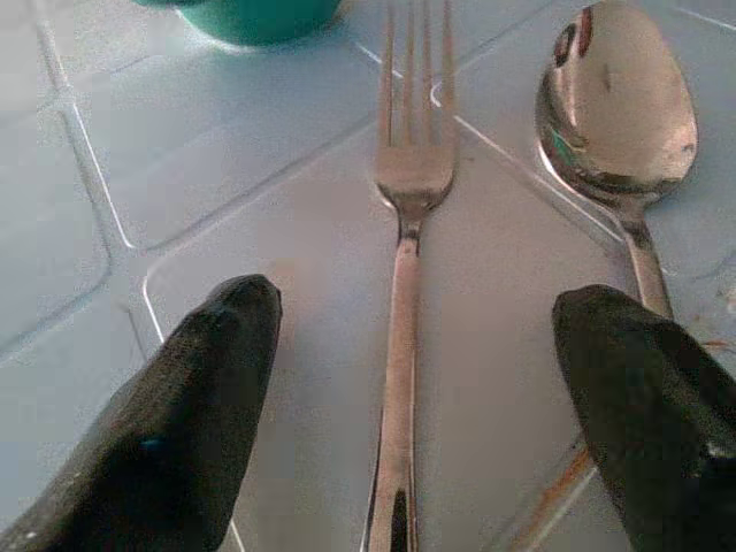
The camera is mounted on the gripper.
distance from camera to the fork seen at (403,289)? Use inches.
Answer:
about 4.2 inches
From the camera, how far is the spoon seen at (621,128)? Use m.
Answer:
about 0.116 meters
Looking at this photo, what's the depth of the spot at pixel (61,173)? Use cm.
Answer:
about 14.1 centimeters
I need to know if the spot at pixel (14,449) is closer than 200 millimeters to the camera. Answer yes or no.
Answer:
yes
